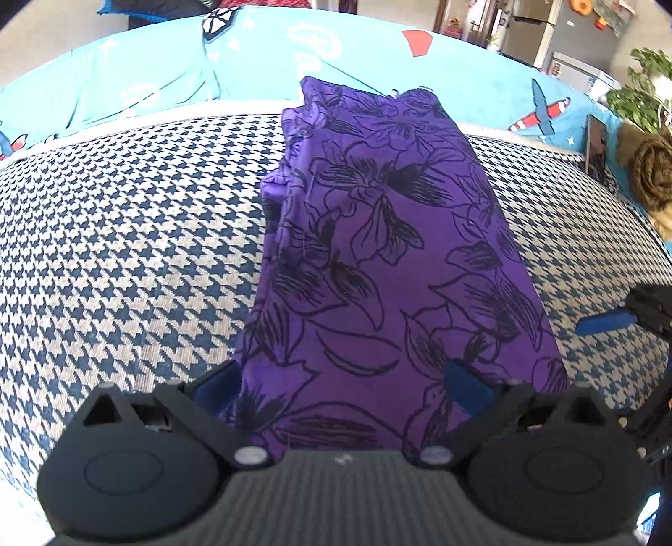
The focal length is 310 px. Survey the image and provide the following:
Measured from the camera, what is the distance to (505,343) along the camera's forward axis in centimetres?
20.6

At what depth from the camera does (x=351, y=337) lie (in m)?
0.199

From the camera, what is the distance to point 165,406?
2.85 inches

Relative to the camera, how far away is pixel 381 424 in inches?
6.44

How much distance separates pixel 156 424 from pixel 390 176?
0.892ft

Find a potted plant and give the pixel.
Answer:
(643,97)

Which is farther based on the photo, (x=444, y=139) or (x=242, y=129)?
(x=242, y=129)

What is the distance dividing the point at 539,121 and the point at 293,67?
50.2 centimetres

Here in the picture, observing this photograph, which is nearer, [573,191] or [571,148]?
[573,191]

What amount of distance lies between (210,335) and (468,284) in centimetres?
19.1

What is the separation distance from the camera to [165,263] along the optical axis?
0.233 meters

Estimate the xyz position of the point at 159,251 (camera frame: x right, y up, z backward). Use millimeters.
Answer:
(-162, 34, -240)

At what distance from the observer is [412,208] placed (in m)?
0.262

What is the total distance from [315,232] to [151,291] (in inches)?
5.60

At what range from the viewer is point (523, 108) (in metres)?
0.479

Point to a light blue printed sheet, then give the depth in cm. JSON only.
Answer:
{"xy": [168, 84], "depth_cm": 36.6}

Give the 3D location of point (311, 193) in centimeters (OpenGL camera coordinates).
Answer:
(-2.8, 8.7, -27.4)

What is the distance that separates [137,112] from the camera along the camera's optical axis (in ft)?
1.230

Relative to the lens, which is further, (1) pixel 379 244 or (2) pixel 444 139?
(2) pixel 444 139

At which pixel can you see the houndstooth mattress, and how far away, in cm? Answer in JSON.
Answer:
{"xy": [126, 261], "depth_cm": 22.8}
